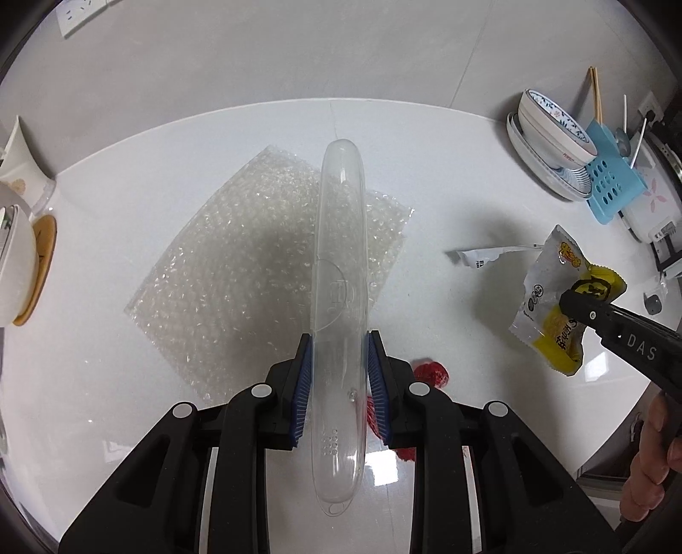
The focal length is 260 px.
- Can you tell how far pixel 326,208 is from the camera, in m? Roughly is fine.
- I'd say 0.15 meters.
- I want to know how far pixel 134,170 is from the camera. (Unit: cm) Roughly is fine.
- Close to 26 centimeters.
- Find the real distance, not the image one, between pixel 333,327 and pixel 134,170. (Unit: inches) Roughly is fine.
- About 14 inches.
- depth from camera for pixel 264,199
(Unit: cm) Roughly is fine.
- Depth: 24 centimeters.
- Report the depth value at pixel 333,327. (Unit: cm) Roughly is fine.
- Somewhere near 13 centimeters.
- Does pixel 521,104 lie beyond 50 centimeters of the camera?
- no
